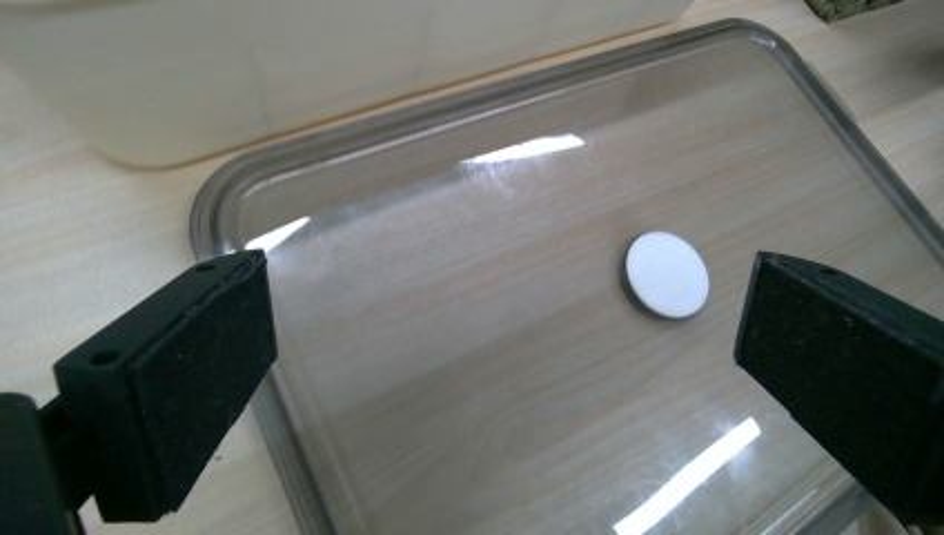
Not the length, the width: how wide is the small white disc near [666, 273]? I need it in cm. Approximately 3.6 centimeters.
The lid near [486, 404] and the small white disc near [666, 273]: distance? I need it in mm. Approximately 88 millimeters.
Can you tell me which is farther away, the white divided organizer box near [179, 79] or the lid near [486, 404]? The lid.
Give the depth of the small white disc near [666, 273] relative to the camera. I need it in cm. Approximately 18.8 centimeters.
